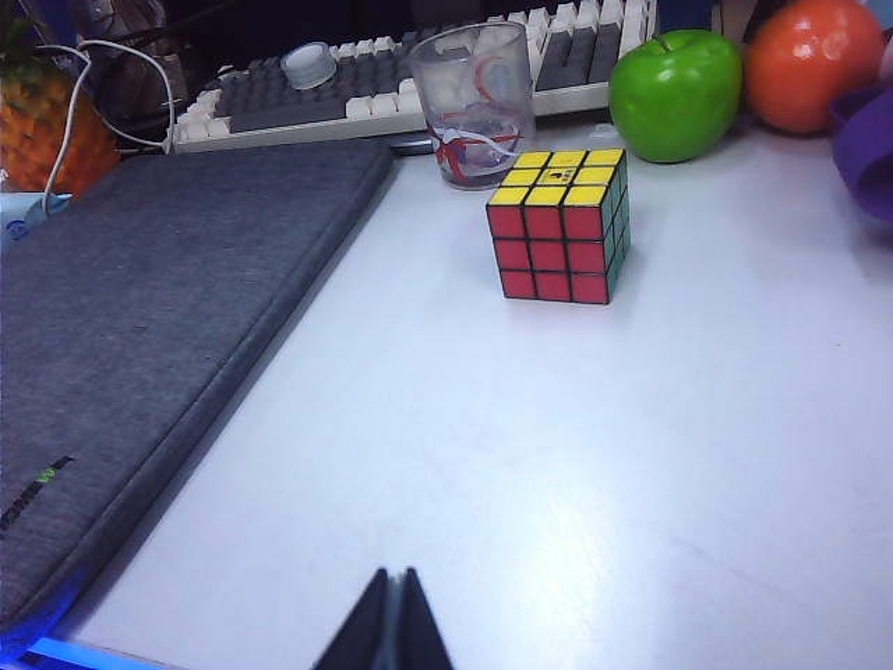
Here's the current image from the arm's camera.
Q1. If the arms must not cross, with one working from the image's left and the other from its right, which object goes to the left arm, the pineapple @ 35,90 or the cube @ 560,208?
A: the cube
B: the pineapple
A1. B: the pineapple

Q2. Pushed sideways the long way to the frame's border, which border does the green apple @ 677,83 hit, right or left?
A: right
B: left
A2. B: left

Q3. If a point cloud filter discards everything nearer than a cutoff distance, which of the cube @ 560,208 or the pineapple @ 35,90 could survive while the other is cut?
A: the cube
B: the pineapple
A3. B: the pineapple

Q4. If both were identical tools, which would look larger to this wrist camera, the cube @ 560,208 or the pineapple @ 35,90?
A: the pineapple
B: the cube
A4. B: the cube

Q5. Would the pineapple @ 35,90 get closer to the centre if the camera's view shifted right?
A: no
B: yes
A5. A: no

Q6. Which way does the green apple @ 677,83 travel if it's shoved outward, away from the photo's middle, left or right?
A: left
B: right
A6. B: right

